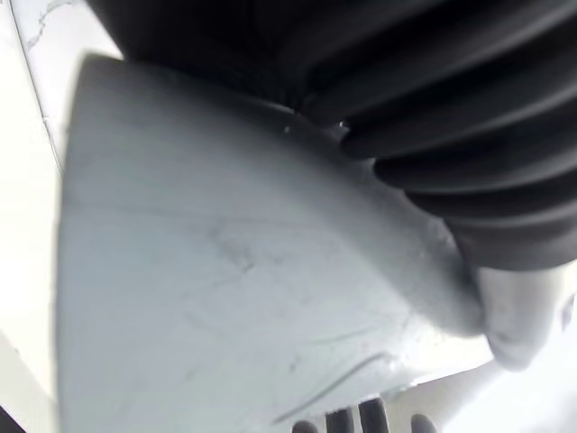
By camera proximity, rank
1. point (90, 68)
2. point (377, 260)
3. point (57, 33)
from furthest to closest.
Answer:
point (57, 33) → point (377, 260) → point (90, 68)

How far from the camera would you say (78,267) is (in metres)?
0.046

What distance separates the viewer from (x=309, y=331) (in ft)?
0.201

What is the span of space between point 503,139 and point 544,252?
32mm

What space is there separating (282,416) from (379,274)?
0.039m

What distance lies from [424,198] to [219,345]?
0.056m

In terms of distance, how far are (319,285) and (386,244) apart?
0.021 m

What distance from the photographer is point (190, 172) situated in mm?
52

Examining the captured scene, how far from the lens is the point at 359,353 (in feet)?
0.220

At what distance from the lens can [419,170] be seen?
0.188 feet

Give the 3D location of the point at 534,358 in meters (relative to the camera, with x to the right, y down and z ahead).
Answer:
(0.075, 0.043, 0.085)

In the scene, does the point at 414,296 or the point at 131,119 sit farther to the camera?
the point at 414,296

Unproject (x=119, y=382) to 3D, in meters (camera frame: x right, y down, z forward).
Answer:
(-0.032, 0.029, 0.049)

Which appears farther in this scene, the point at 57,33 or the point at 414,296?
the point at 57,33

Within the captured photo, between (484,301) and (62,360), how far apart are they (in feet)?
0.333

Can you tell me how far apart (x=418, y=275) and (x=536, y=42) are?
0.053m

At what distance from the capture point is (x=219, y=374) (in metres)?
0.055

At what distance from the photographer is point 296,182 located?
0.060 metres

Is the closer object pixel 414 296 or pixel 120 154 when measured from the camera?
pixel 120 154

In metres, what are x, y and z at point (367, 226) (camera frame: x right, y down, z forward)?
(0.017, 0.001, 0.067)

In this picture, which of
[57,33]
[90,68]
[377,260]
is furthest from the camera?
[57,33]

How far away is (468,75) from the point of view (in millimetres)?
42

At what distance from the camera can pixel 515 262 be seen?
65mm
